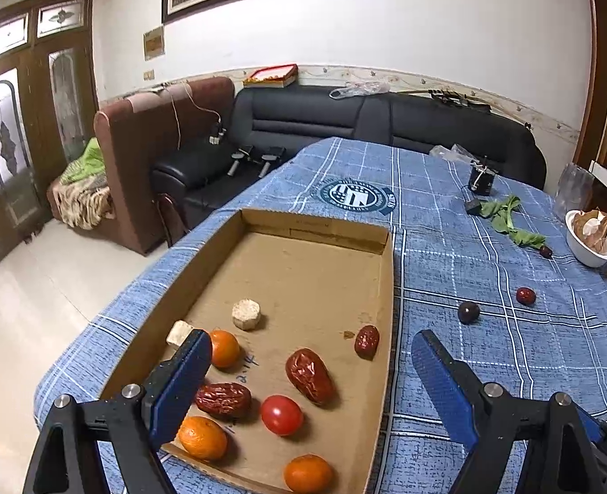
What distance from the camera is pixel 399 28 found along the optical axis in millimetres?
1120

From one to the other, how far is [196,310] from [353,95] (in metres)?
1.379

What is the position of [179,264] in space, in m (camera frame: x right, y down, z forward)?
(-0.156, 0.021, 0.322)

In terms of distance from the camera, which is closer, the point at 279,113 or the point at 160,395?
the point at 160,395

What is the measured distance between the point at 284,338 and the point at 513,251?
0.376m

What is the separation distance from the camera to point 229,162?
143.4cm

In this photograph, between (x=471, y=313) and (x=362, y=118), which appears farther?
(x=362, y=118)

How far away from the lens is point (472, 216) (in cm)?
43.7

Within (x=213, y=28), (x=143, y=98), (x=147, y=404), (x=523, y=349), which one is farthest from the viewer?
(x=213, y=28)

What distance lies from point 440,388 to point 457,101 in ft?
5.204

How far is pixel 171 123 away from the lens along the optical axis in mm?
1311

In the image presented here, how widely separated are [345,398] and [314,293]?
0.122 m

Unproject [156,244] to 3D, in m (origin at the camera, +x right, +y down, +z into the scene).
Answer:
(-0.934, -0.021, 1.582)

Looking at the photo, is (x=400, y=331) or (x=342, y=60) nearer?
(x=400, y=331)

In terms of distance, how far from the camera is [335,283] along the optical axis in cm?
30.7

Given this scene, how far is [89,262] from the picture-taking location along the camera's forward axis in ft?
4.835

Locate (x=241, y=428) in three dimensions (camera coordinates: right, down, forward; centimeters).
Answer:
(-4.9, 13.9, 17.6)

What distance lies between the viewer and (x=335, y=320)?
0.265m

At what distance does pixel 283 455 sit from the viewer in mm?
160

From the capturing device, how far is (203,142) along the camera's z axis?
148.2cm

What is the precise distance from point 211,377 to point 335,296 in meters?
0.152

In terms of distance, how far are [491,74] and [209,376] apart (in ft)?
5.784

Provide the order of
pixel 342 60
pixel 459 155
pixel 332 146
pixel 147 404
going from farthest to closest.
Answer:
pixel 342 60 > pixel 459 155 > pixel 332 146 > pixel 147 404
